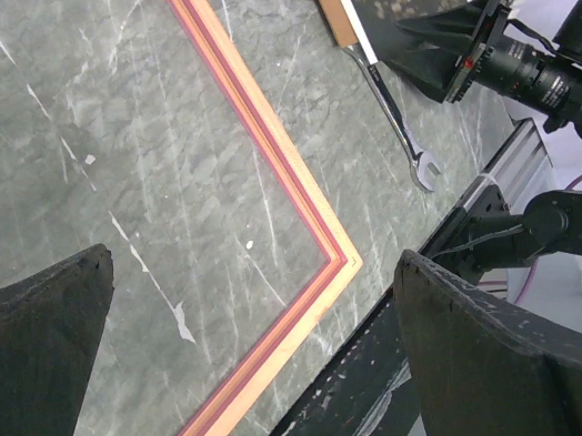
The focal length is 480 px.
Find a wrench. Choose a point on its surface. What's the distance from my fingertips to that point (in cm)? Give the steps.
Where the fingertips would meet: at (252, 256), depth: about 14.9 cm
Wrench: at (424, 164), depth: about 55.9 cm
Ahead = object depth - fingertip depth = 55.9 - 14.9 = 41.0 cm
Right of the fingertips: about 18.4 cm
Down from the fingertips: about -5.9 cm
Distance = sqrt(ahead^2 + right^2 + down^2) = sqrt(41.0^2 + 18.4^2 + (-5.9)^2) = 45.3 cm
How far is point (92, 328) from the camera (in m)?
0.132
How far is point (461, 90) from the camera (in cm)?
53.0
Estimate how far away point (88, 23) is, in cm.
34.0
